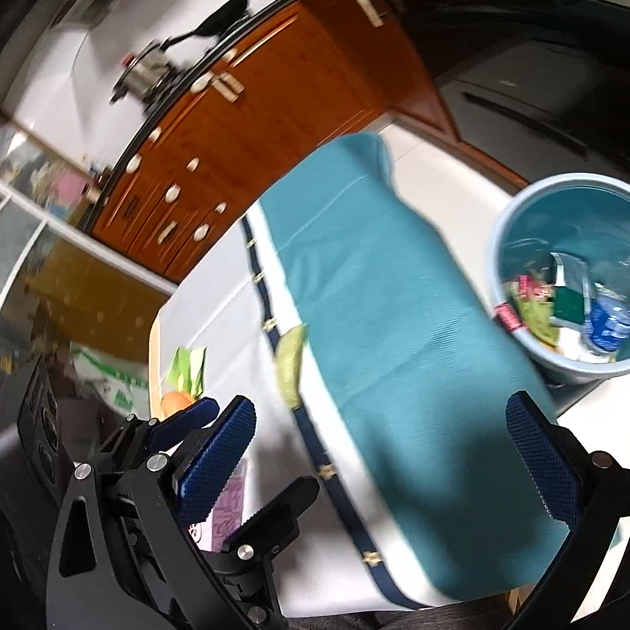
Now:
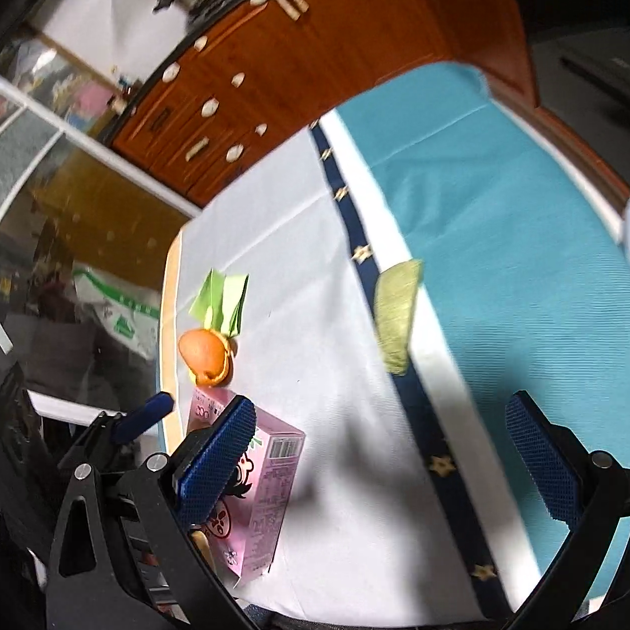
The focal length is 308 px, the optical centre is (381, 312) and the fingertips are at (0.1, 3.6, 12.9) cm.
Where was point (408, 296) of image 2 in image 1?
[292, 351]
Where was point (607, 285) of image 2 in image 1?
[433, 318]
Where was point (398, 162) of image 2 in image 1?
[295, 245]
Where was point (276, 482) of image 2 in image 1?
[228, 495]
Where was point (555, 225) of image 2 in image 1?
[395, 276]
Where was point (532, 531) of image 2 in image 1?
[402, 524]
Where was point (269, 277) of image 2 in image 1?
[218, 348]
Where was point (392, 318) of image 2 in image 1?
[284, 369]
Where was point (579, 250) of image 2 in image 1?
[411, 294]
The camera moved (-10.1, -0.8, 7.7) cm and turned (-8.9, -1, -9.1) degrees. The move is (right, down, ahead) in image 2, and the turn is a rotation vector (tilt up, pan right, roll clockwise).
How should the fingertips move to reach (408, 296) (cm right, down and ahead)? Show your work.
In image 1: (292, 351)
Lens distortion: small
Without the rotation = (292, 351) rotated by (8.9, 1, 9.1) degrees = (297, 289)
Parallax in x = 297 - 408 = -111 px
Pixels from centre = 297 - 381 = -84 px
Depth = (focal length * move right - pixels from centre * move ahead) / parallax = (308 * (-10.1) - (-84) * 7.7) / (-111) = (-3110.8 - (-646.8)) / (-111) = -2464 / (-111) = 22.2 cm
Right of the camera = (x - centre x) * depth / focal length = (408 - 381) * 22.2 / 308 = 1.9 cm
Down from the camera = (y - centre y) * depth / focal length = (296 - 312) * 22.2 / 308 = -1.2 cm
Offset = (right, down, depth) - fingertips = (1.9, -1.2, 22.2) - (0.1, 3.6, 12.9) = (1.8, -4.8, 9.3) cm
If I closed now, would that point be between the fingertips? no
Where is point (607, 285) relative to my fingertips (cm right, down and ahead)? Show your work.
In image 1: (433, 318)
Lens distortion: too large to triangulate
Depth ≈ 16.7 cm
Right of the camera ≈ 15.3 cm
Down from the camera ≈ -1.8 cm
Offset = (right, down, depth) - fingertips = (15.3, -1.8, 16.7) - (0.1, 3.6, 12.9) = (15.2, -5.4, 3.8) cm
If I closed now, would that point be between the fingertips? no
